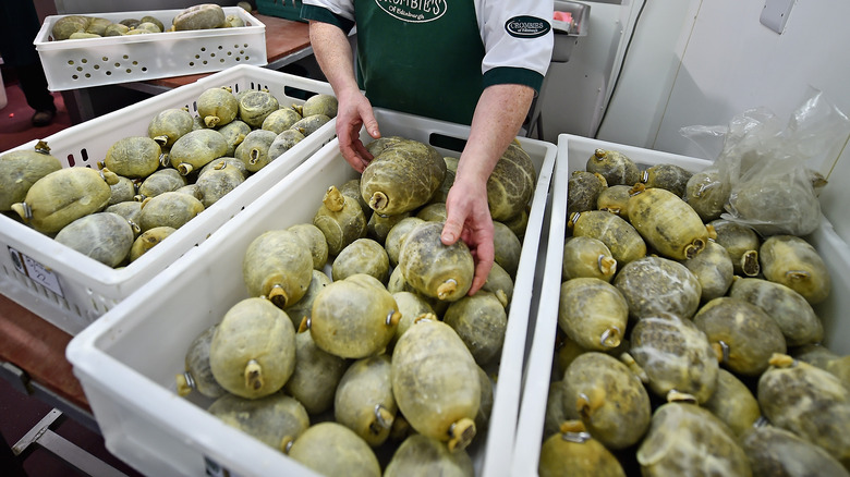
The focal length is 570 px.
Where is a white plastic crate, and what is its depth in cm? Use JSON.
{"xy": [147, 50], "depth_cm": 170.4}
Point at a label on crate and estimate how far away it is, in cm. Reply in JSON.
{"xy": [36, 271], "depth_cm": 86.8}
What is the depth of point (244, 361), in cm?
71.8
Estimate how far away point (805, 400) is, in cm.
73.5
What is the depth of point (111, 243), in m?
0.911
